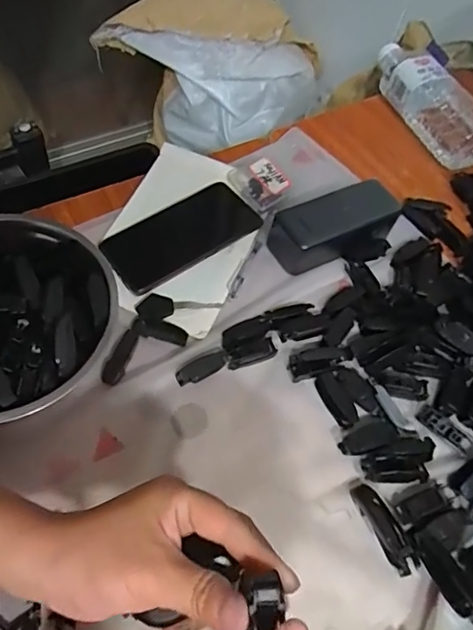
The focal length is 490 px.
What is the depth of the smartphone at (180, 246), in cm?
53.3
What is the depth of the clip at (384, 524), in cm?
38.1
